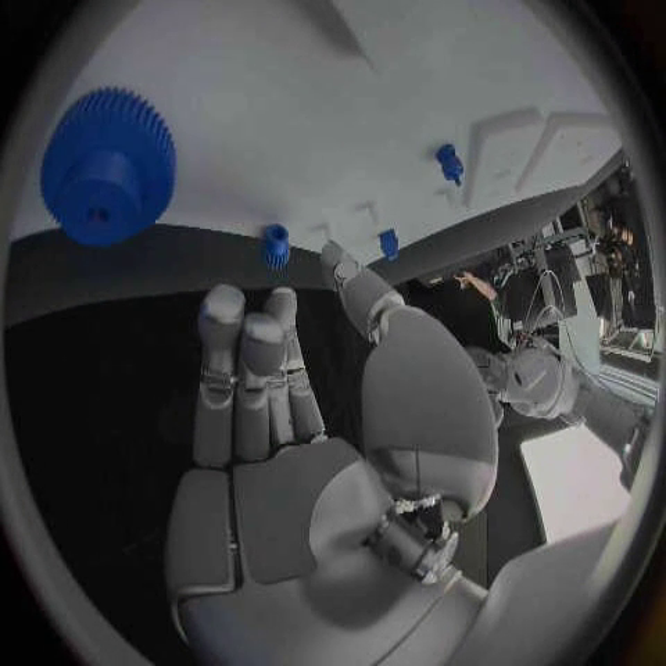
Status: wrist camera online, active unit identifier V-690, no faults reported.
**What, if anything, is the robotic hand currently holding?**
The robotic hand does not appear to be holding anything.

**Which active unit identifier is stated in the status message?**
The active unit identifier is V-690.

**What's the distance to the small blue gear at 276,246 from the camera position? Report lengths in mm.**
122mm

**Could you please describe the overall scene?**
A grey robotic hand extends into view beneath a pale surface on which several blue parts, including a large toothed gear, are placed. Cables, mechanical equipment and a white panel are visible on the right. The image has the circular, distorted appearance of a wide-angle lens.

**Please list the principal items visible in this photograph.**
Blue gear-like parts, a grey robotic hand, a pale work surface, background equipment.

